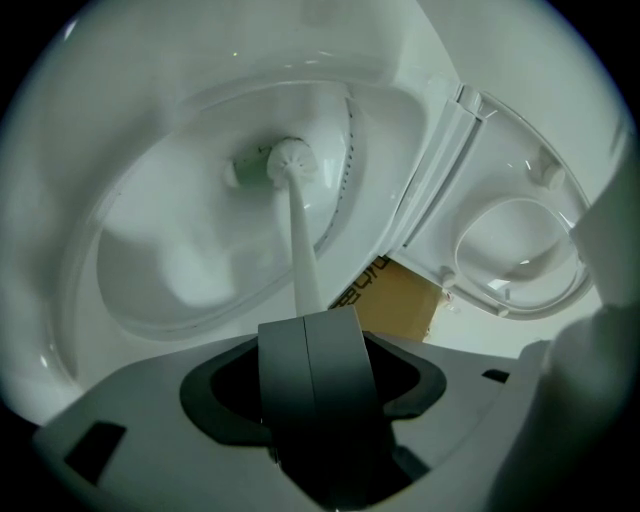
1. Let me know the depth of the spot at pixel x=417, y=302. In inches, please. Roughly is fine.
Roughly 14 in.
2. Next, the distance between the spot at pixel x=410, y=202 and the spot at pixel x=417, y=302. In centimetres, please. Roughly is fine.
Roughly 28 cm.
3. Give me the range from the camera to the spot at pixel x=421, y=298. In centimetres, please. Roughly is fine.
Roughly 37 cm.
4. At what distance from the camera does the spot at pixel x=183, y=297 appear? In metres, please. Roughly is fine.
Roughly 0.18 m.
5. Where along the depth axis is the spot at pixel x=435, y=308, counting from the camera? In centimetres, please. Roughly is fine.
Roughly 36 cm.
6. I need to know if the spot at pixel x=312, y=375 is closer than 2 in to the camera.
No.
